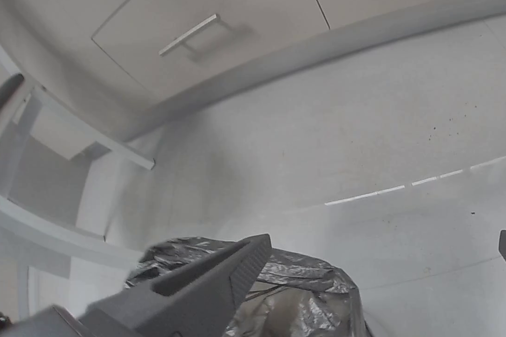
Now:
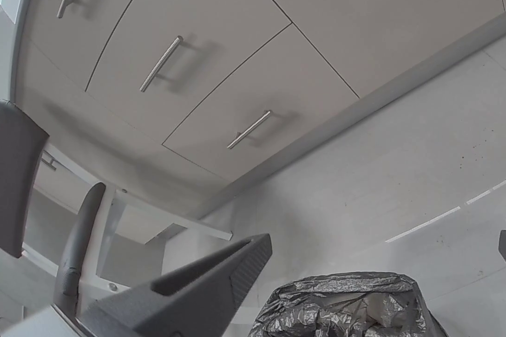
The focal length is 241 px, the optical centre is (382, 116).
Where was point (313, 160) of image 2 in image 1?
[260, 95]
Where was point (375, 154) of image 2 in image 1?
[332, 102]
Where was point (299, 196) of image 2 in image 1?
[233, 133]
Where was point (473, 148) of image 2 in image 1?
[449, 121]
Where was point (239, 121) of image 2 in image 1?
[180, 24]
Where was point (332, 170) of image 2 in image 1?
[278, 110]
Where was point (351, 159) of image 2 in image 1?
[303, 102]
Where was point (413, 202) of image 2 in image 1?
[364, 167]
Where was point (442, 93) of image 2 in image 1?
[427, 52]
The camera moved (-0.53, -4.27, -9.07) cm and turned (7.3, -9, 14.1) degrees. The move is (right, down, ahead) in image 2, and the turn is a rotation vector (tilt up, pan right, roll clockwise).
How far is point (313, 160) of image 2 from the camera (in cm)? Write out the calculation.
In image 1: (260, 95)
Lens distortion: too large to triangulate
Depth ≈ 66.3 cm
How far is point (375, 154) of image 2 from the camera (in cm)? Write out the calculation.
In image 1: (332, 102)
Lens distortion: small
Without the rotation = (332, 102) rotated by (-7.3, 9, -14.1) degrees = (372, 140)
Parallax in y = 140 - 154 = -14 px
Pixels from centre = 140 - 116 = 24 px
Depth = (focal length * move down - pixels from centre * move ahead) / parallax = (241 * (-4.27) - 24 * (-9.07)) / (-14) = (-1029.07 - (-217.68)) / (-14) = -811.39 / (-14) = 58.0 cm
